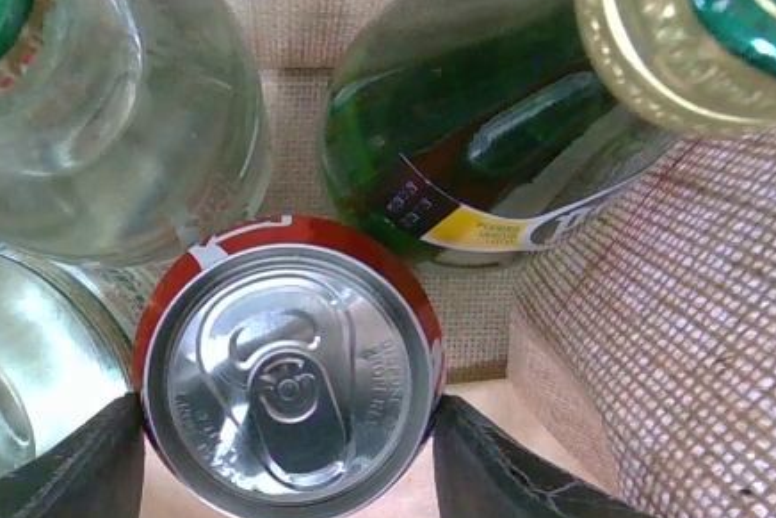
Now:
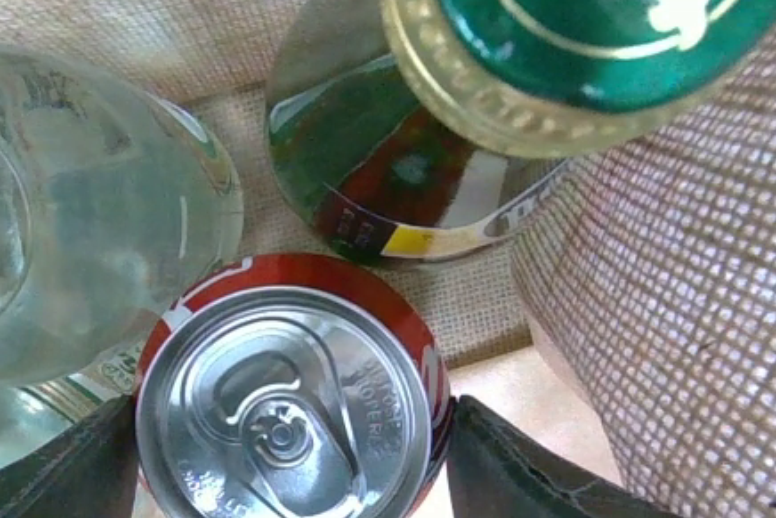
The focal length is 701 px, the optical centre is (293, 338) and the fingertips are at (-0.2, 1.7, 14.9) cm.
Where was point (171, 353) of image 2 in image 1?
[197, 288]
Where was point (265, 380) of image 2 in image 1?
[285, 334]
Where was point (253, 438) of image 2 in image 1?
[260, 388]
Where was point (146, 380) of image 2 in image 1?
[166, 311]
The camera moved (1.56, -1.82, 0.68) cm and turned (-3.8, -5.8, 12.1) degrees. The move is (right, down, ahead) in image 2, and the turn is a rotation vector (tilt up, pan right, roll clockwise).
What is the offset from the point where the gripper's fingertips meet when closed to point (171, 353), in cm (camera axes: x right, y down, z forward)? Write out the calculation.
Same point in image 1: (197, 288)
Lens distortion: small
With the camera's turn undone = (197, 288) rotated by (3.8, 5.8, -12.1) degrees = (255, 256)
Shift in y = 256 - 353 = -97 px
Pixels from centre = 256 - 338 = -82 px
Depth = (focal length * move down - pixels from centre * move ahead) / shift = (701 * (-1.82) - (-82) * 0.68) / (-97) = (-1275.82 - (-55.76)) / (-97) = -1220.06 / (-97) = 12.6 cm
Right of the camera = (x - centre x) * depth / focal length = (171 - 293) * 12.6 / 701 = -2.2 cm
Down from the camera = (y - centre y) * depth / focal length = (353 - 338) * 12.6 / 701 = 0.3 cm
From the fingertips = (right, down, depth) - fingertips = (-2.2, 0.3, 12.6) - (-0.2, 1.7, 14.9) = (-2.0, -1.4, -2.3) cm
Between the fingers? no
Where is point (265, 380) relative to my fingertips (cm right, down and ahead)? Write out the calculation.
Same point in image 1: (285, 334)
Lens distortion: small
With the camera's turn undone = (285, 334) rotated by (3.8, 5.8, -12.1) degrees = (350, 282)
Shift in y = 282 - 380 = -98 px
Pixels from centre = 282 - 338 = -56 px
Depth = (focal length * move down - pixels from centre * move ahead) / shift = (701 * (-1.82) - (-56) * 0.68) / (-98) = (-1275.82 - (-38.08)) / (-98) = -1237.74 / (-98) = 12.6 cm
Right of the camera = (x - centre x) * depth / focal length = (265 - 293) * 12.6 / 701 = -0.5 cm
Down from the camera = (y - centre y) * depth / focal length = (380 - 338) * 12.6 / 701 = 0.8 cm
From the fingertips = (right, down, depth) - fingertips = (-0.5, 0.8, 12.6) - (-0.2, 1.7, 14.9) = (-0.3, -0.9, -2.3) cm
Between the fingers? no
